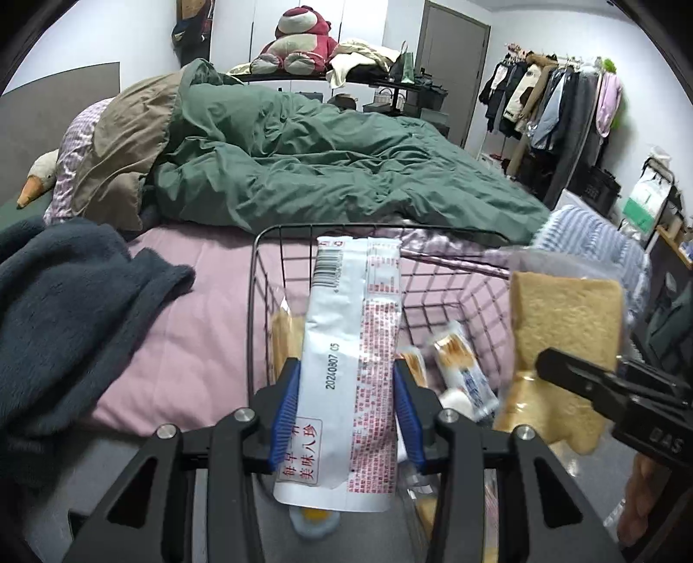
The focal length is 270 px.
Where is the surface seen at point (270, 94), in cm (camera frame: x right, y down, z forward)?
(-22.8, -62.6, 63.2)

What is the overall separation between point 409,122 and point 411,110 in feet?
0.99

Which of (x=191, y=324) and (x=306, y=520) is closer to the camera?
(x=306, y=520)

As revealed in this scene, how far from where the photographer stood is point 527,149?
1.38 metres

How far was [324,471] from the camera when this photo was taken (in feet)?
0.32

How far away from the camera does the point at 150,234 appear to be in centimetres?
43.6

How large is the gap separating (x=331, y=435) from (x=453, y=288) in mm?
335

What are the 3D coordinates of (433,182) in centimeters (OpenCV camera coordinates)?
(21.4, -26.9, 56.8)

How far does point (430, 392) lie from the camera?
0.09 meters

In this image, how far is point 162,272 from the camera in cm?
30.1

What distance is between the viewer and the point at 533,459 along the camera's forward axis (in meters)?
0.05

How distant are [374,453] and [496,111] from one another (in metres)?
2.58

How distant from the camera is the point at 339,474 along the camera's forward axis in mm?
96

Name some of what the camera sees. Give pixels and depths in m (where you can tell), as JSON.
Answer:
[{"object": "clothes rack", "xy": [549, 108]}, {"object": "bagged bread", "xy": [564, 328], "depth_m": 0.121}, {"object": "black wire basket", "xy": [277, 242]}, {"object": "pink sheet", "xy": [186, 347], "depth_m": 0.260}, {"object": "dark blue fleece blanket", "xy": [73, 312]}, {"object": "rumpled green duvet", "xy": [304, 163]}]

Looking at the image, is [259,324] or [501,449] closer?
[501,449]

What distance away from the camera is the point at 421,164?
0.63 metres

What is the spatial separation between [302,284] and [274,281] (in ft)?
0.14

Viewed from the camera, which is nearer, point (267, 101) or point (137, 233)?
point (137, 233)
